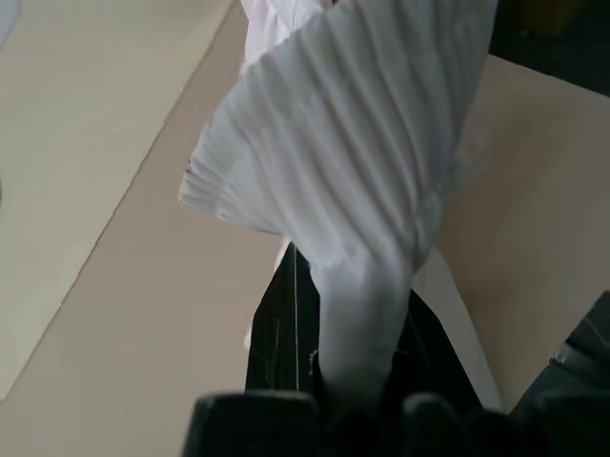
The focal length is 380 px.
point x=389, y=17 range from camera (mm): 75
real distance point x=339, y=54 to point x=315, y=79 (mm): 7
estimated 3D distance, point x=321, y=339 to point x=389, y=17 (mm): 64
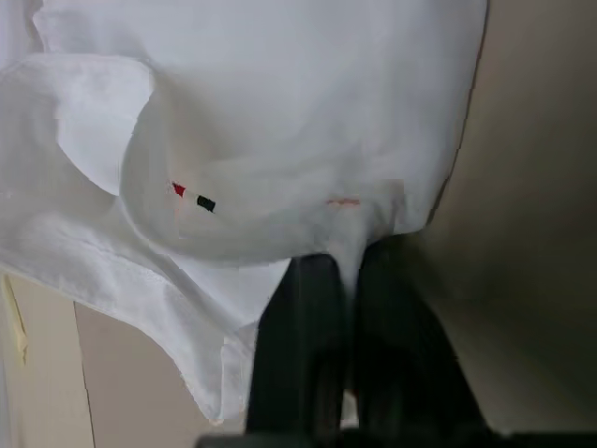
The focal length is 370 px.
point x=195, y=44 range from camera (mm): 139
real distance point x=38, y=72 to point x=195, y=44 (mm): 122
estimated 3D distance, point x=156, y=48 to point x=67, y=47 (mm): 93
